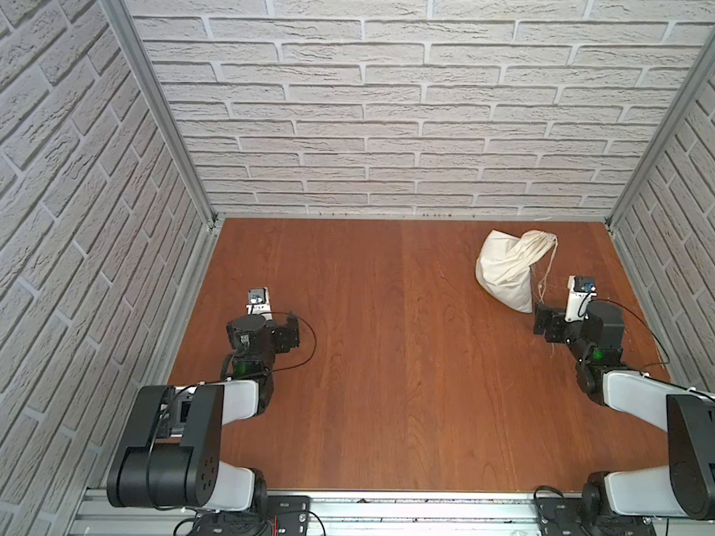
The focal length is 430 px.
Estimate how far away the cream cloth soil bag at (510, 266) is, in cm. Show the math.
Endpoints: (498, 300), (522, 233)
Real size ~ 16.3 cm
Size in the image = sqrt((522 - 498)**2 + (300 - 233)**2) = 71 px
Distance from the camera = focal length * real size / size in the image = 430 * 16.3 / 71 = 98.7 cm
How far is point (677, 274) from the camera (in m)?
1.002
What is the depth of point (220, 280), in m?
1.091
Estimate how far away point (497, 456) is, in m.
0.830
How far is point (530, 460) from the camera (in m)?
0.828
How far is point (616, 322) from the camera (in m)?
0.705
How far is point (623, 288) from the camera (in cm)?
108.9
